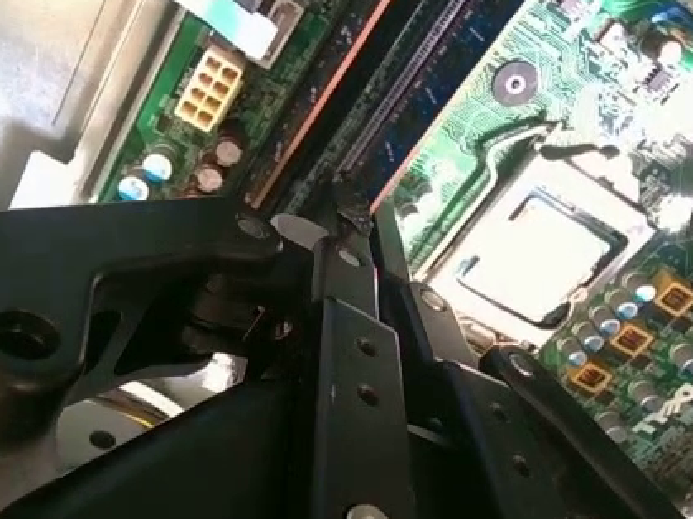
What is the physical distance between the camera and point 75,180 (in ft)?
0.62

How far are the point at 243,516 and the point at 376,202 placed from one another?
10.3cm

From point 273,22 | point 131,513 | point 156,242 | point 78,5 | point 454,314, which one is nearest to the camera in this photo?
point 131,513

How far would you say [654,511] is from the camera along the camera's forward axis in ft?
0.30

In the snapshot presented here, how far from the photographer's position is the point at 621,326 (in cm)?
20.7

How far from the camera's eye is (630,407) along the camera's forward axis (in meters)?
0.23

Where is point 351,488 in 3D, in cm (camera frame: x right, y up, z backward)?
(0.0, -2.4, -6.8)

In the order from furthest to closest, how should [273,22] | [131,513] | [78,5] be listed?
[78,5] > [273,22] > [131,513]

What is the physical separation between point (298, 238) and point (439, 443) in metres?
0.05

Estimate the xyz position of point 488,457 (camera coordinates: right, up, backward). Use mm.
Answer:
(18, -25, -82)

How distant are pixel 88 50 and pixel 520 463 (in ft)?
0.52

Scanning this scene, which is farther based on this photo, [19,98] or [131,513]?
[19,98]

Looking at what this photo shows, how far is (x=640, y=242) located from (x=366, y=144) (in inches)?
3.43

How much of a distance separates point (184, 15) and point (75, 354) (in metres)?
0.12

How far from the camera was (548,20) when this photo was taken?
16.3 centimetres

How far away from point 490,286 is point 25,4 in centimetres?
15.3

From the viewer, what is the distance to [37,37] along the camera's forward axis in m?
0.18

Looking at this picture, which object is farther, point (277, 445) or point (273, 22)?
point (273, 22)

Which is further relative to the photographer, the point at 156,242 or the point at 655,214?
the point at 655,214

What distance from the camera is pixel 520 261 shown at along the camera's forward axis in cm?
19.4

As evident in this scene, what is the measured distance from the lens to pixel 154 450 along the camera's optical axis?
0.07 meters

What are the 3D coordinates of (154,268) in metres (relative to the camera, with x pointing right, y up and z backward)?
(-0.027, -0.001, -0.092)

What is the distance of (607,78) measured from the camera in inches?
6.75
